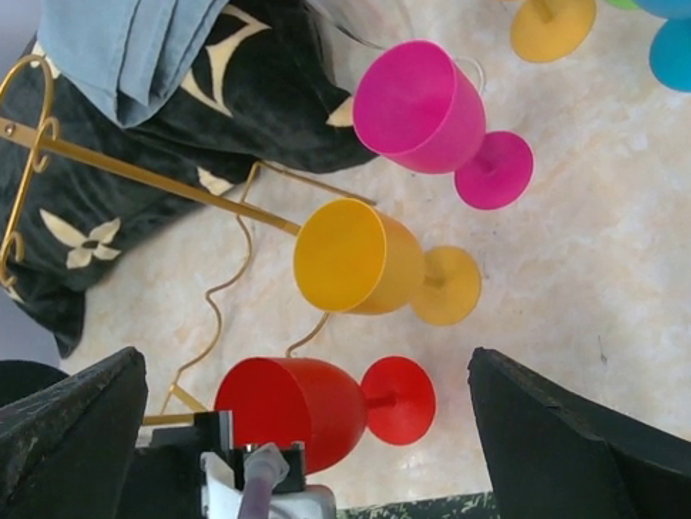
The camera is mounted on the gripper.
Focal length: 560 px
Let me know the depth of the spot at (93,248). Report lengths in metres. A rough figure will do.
~0.79 m
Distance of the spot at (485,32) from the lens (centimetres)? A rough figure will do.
~56 cm
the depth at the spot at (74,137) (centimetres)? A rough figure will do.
~66 cm
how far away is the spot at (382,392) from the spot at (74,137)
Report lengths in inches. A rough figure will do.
~19 in
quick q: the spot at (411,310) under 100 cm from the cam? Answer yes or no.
Yes
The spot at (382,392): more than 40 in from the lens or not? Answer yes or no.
No
